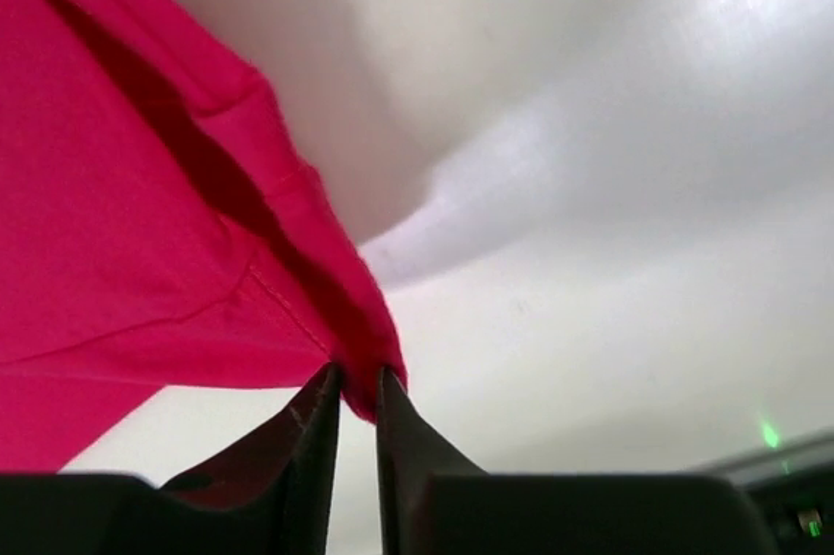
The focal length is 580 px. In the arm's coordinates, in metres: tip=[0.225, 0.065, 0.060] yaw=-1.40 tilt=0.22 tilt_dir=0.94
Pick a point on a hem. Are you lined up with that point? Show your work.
Hem: pixel (311, 227)
Going straight down, the gripper lands at: (371, 320)
Error right in the image ≈ -0.020 m
Error up in the image ≈ 0.020 m
Image right, in the arm's axes = (cos(yaw), sin(yaw)) = (cos(-1.40), sin(-1.40)) = (0.170, -0.985)
Image up, in the arm's axes = (-sin(yaw), cos(yaw)) = (0.985, 0.170)
Move = error right × image right + error up × image up = -0.020 × (0.170, -0.985) + 0.020 × (0.985, 0.170) = (0.016, 0.023) m
Goal = tip + move = (0.225, 0.065) + (0.016, 0.023) = (0.241, 0.088) m
Distance to move = √(0.016² + 0.023²) = 0.028 m
Lined up (within 0.02 m)? 0.028 ≥ 0.02, so no
